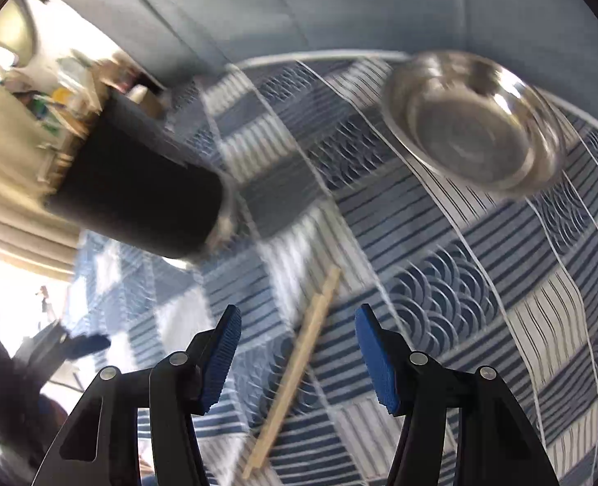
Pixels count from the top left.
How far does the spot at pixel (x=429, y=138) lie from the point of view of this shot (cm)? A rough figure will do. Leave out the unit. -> 19
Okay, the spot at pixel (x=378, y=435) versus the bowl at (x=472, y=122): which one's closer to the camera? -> spot at pixel (x=378, y=435)
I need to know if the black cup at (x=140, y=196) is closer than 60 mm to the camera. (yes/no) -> No
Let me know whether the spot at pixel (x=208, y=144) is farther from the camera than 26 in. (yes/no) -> No
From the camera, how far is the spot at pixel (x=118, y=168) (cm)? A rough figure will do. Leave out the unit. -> 13
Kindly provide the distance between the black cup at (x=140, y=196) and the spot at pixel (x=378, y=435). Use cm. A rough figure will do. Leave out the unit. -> 24
